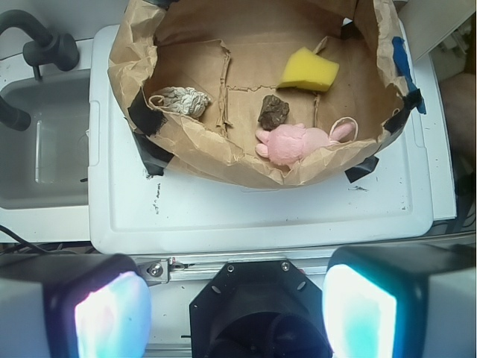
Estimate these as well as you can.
Input: need width of the rock
[m]
Output: roughly 0.029 m
Input: In this picture, how far from the camera is the yellow sponge wedge in m?
Output: roughly 0.258 m
Input: Camera-to-rock range in m?
Output: roughly 0.262 m
